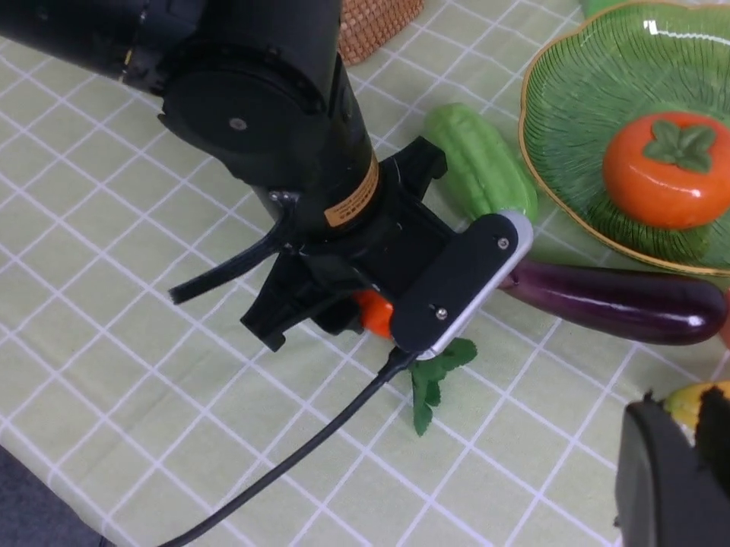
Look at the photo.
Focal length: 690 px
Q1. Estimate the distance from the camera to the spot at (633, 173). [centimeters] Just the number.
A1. 43.5

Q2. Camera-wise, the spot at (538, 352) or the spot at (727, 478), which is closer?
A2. spot at (727, 478)

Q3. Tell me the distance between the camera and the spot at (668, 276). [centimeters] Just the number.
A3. 41.4

